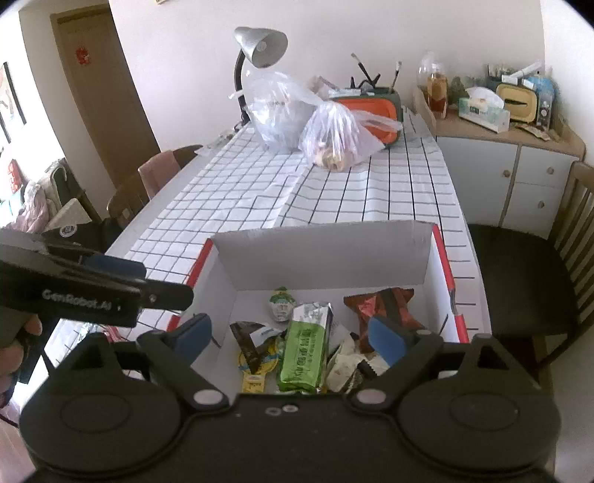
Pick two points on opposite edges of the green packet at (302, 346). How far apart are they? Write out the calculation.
Real size ≈ 4.7 cm
Edge pixels: (285, 344), (328, 351)
Size in pixels = √((328 - 285)² + (351 - 344)²) = 44 px
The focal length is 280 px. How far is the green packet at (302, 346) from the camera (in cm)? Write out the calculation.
Distance from the camera = focal length × real size / size in pixels = 280 × 4.7 / 44 = 29.9 cm
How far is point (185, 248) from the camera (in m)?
0.52
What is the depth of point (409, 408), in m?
0.05
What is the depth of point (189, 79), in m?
0.99
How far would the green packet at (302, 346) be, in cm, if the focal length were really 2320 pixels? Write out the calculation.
Distance from the camera = focal length × real size / size in pixels = 2320 × 4.7 / 44 = 247.8 cm
